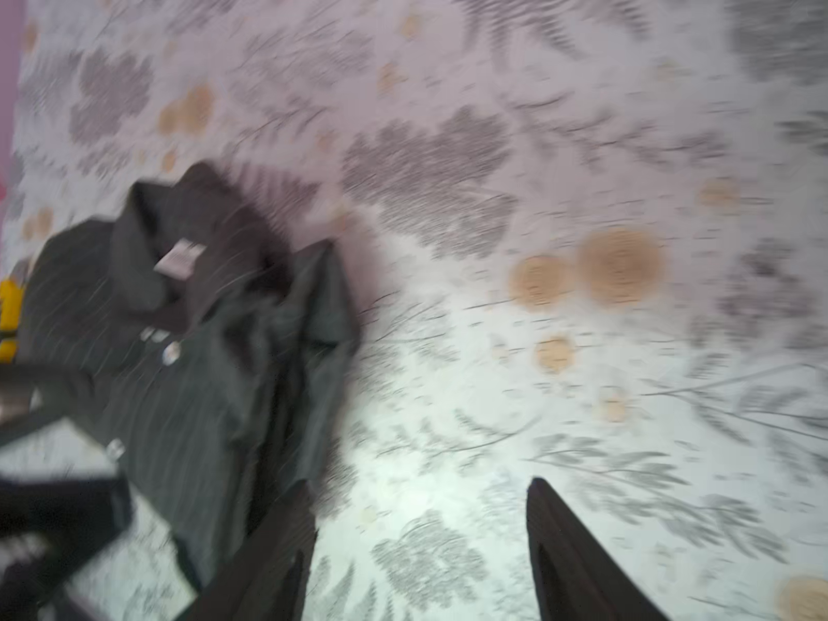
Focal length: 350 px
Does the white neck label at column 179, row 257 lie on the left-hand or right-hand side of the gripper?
Left, as far as I can tell.
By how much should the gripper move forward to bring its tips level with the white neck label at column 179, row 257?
Close to 0.165 meters.
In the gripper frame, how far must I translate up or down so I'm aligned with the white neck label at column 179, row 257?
Around 0.006 meters up, I think.
